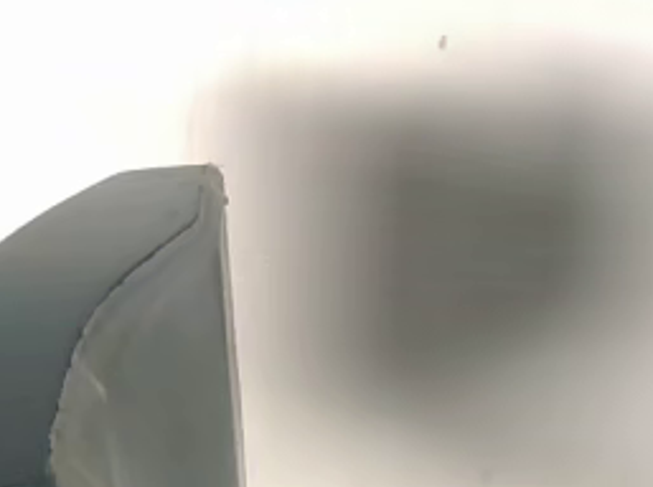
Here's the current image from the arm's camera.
Taking depth into account, the spot at pixel column 245, row 333 and the spot at pixel column 288, row 402 are 2.6 centimeters apart.
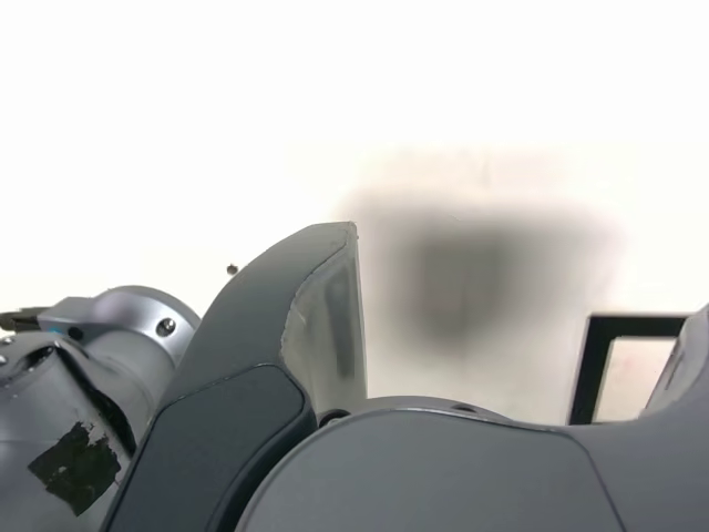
Taking depth into account, the spot at pixel column 433, row 335 and the spot at pixel column 407, row 48 are 17.7 centimeters apart.
